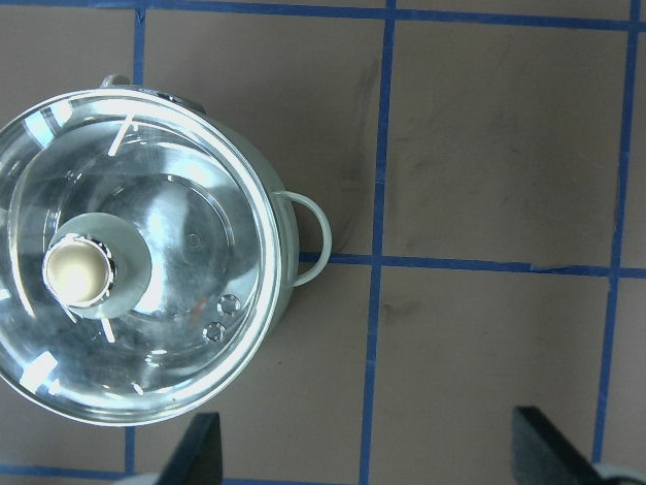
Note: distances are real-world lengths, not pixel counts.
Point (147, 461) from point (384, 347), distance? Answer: 27.3 cm
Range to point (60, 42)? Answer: 46.3 cm
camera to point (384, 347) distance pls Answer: 47.7 cm
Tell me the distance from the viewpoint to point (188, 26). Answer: 45.8 cm
